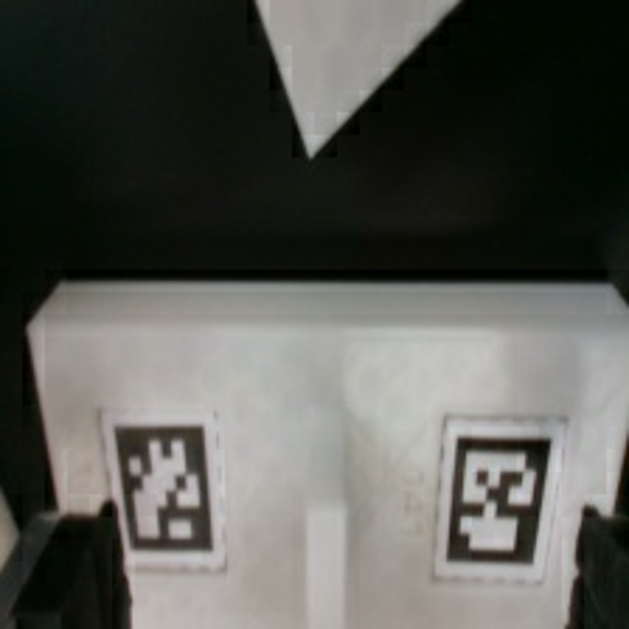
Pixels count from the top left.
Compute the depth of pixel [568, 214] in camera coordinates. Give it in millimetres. 96
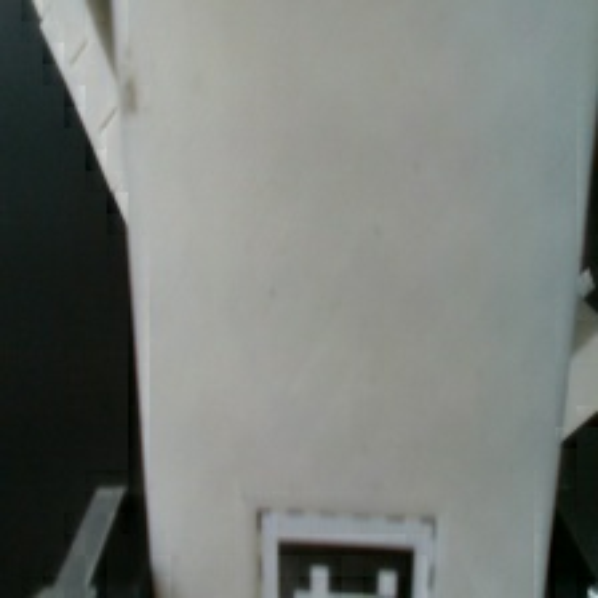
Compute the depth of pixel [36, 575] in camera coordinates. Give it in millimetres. 280
